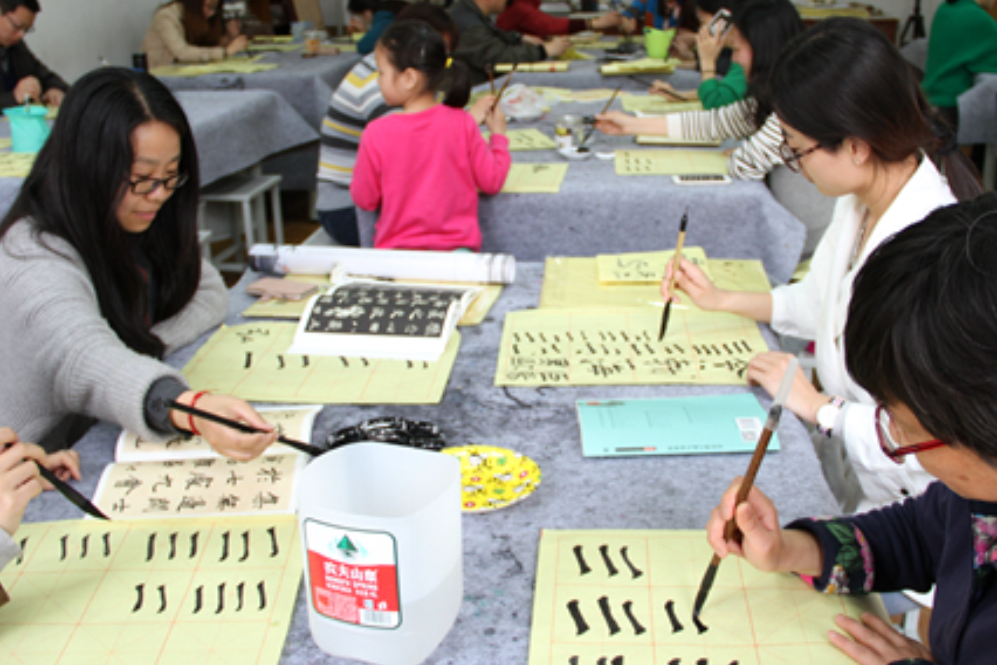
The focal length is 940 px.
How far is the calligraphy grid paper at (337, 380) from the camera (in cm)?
130.5
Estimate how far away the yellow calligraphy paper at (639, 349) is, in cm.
137.9
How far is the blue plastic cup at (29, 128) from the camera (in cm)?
270.9
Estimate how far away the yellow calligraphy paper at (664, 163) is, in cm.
250.8
